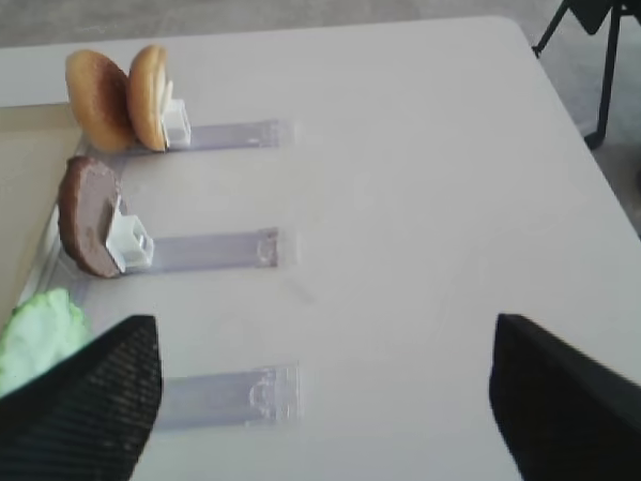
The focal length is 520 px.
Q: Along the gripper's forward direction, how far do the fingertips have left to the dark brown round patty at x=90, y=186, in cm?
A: 25.1 centimeters
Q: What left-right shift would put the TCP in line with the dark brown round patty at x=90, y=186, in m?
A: Left by 0.163 meters
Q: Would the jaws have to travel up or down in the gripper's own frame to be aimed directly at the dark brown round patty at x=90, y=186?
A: Down
